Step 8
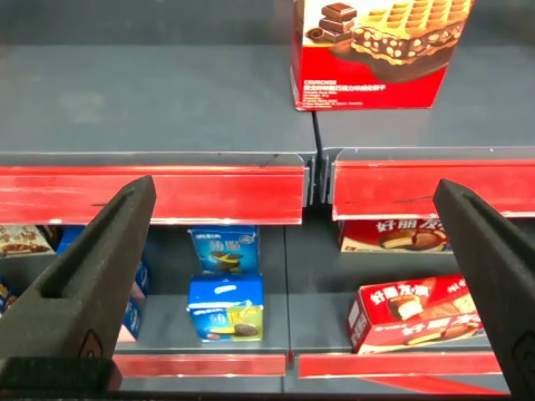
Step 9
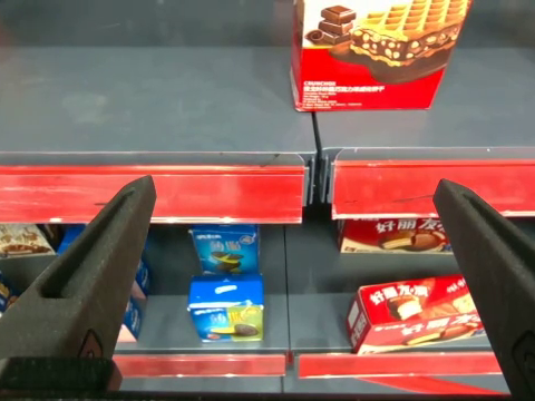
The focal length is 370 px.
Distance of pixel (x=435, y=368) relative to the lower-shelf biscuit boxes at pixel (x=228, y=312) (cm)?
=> approx 33.0 cm
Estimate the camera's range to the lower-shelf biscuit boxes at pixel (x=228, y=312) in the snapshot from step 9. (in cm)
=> Roughly 48.0 cm.
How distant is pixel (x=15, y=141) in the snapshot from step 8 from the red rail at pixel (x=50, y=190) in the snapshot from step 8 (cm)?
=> roughly 4.5 cm
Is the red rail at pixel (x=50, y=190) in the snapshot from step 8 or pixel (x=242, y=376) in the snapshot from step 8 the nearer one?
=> Closer: the red rail at pixel (x=50, y=190) in the snapshot from step 8
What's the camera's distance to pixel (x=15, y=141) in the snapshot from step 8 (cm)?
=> Somewhere near 25.0 cm.
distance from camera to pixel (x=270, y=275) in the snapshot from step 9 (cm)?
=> That's 61.8 cm.
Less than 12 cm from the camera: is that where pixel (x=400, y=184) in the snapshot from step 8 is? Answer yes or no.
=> no
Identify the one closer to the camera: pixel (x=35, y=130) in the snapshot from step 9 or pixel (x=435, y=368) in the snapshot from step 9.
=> I'd say pixel (x=35, y=130) in the snapshot from step 9.
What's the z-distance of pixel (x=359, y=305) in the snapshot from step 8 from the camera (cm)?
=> Somewhere near 49.6 cm.
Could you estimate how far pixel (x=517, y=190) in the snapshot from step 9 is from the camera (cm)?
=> The depth is 24.5 cm.
